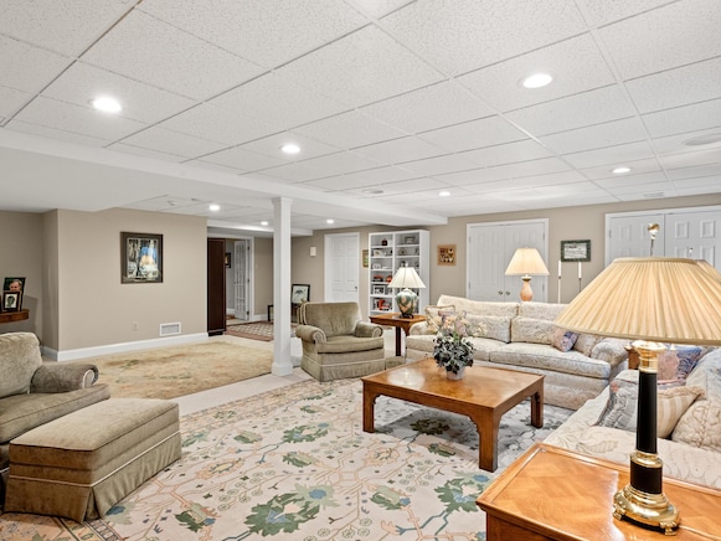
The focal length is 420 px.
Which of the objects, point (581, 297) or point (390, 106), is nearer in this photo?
point (581, 297)

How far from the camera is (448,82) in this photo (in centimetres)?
224

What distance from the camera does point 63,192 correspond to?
15.5 feet

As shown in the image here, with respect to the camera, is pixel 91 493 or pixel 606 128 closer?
pixel 91 493

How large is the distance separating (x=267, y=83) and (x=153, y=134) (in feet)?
4.20

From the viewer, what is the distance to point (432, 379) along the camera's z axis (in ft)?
11.4

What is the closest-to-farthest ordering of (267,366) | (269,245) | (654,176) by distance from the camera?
(654,176) < (267,366) < (269,245)

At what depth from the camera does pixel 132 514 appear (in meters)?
2.20

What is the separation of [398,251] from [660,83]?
21.4 ft

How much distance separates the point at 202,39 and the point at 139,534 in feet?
7.67

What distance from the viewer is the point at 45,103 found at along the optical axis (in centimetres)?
248

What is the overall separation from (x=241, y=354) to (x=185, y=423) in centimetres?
286

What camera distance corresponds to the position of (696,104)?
99.3 inches

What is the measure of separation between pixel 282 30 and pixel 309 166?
90.1 inches

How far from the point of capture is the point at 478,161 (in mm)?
3867

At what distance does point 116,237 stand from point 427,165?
5.17m

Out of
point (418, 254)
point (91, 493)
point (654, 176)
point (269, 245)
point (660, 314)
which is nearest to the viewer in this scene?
point (660, 314)

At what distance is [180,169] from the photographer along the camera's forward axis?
12.9 feet

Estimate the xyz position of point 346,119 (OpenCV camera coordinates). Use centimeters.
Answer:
(-9, -100, 280)

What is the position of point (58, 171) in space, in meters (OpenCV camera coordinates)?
(-2.65, -0.86, 3.68)

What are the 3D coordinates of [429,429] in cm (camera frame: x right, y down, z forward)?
(57, 130, 340)

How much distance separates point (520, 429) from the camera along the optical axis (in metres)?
3.40

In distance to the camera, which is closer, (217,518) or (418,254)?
(217,518)
